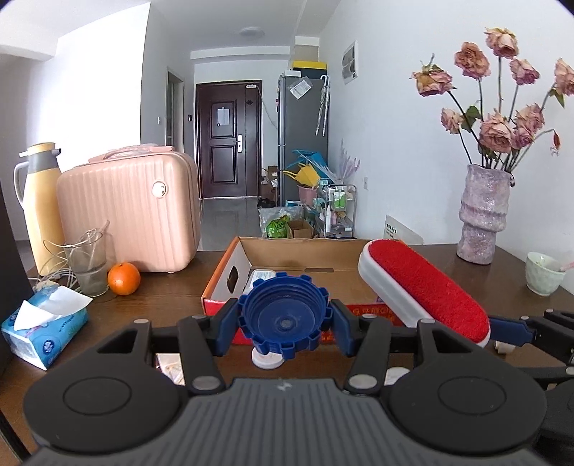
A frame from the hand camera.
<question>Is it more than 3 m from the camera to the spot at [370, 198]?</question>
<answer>no</answer>
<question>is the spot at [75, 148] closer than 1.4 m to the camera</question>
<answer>no</answer>
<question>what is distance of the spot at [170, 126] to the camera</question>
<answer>3.34 m</answer>
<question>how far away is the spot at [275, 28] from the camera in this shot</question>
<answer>2.89 m</answer>
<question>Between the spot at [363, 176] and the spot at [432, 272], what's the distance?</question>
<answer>1.86 m</answer>
